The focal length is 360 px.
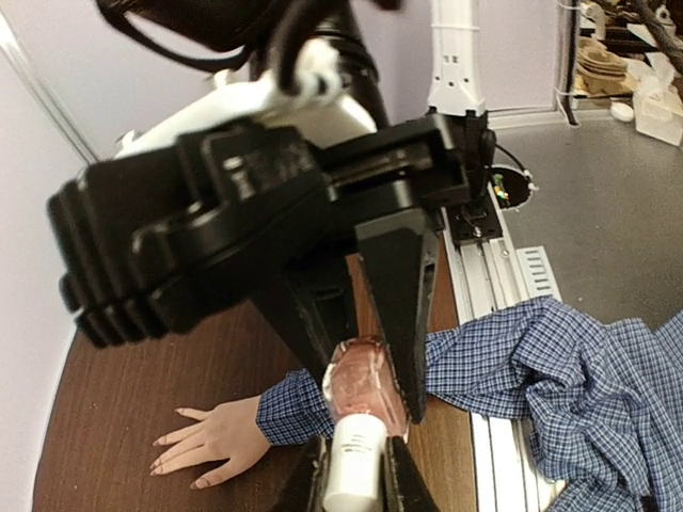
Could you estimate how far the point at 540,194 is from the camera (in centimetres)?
47.5

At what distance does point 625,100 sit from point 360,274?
67.8cm

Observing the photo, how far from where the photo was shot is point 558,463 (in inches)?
9.59

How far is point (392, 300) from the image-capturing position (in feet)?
0.361

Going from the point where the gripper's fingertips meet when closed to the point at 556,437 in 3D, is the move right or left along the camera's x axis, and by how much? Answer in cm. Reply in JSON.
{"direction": "right", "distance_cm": 17.2}

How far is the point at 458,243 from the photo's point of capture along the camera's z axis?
45.8 centimetres

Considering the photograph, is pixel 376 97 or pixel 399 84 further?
pixel 399 84

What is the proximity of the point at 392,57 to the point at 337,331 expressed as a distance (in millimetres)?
538

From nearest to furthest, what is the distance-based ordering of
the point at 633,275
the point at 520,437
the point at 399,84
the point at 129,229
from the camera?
the point at 129,229 < the point at 520,437 < the point at 633,275 < the point at 399,84

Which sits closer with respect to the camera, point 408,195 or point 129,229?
point 129,229

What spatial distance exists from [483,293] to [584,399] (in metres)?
0.179

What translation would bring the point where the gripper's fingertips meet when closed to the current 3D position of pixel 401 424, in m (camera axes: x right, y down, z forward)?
(0.016, 0.000, 0.020)

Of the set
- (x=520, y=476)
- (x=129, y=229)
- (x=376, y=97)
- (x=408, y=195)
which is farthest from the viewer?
(x=520, y=476)

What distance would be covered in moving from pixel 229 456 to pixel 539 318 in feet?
1.159

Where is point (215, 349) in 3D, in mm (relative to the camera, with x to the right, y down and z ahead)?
(-188, 115, 466)

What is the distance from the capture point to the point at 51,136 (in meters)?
0.570

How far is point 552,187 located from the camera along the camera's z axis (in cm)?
47.8

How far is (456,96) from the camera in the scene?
1.193 feet

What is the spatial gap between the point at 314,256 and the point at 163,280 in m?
0.093

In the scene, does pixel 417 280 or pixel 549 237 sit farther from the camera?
pixel 549 237

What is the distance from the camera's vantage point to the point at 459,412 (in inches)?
13.36

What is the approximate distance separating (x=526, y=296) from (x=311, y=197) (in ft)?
1.285

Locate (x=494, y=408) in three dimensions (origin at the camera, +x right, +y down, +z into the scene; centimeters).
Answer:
(14.6, 14.4, 32.6)

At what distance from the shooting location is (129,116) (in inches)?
24.13

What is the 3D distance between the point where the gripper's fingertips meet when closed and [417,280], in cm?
5.4

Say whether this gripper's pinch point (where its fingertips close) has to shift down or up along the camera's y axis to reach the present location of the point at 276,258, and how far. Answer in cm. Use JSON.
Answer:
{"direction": "up", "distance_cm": 5.4}

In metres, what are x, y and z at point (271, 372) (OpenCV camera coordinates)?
(-0.098, 0.131, 0.423)
